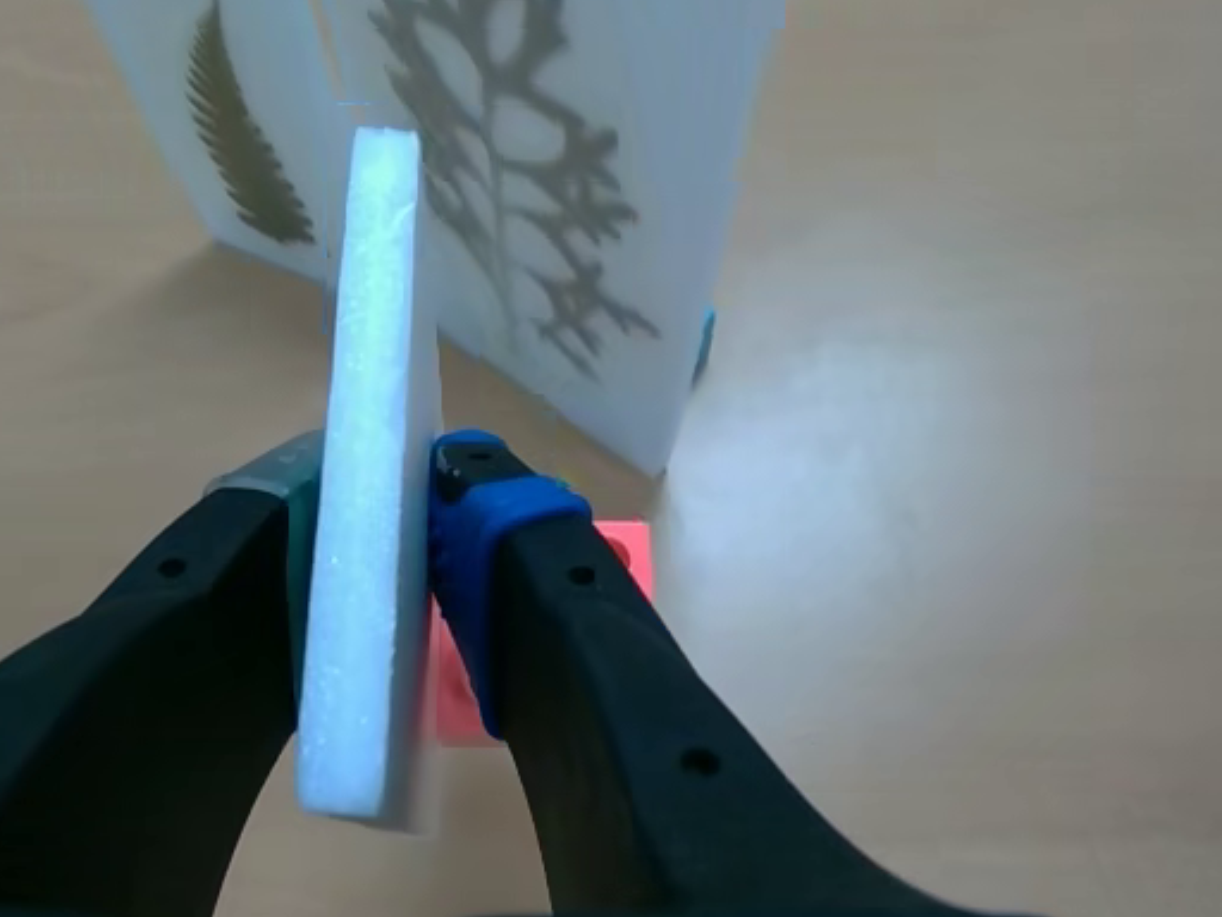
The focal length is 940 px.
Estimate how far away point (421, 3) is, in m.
0.159
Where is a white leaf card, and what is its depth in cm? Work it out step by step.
Pixel: (368, 304)
Edges: (364, 819), (377, 129)
Span in the image = √((377 − 364)² + (819 − 129)²) = 690 px
Actual span ≈ 7.0 cm
Depth = focal length × actual span ÷ span in the image = 940 × 7.0 ÷ 690 = 9.5 cm
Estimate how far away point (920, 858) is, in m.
0.186
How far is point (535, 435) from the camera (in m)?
0.241
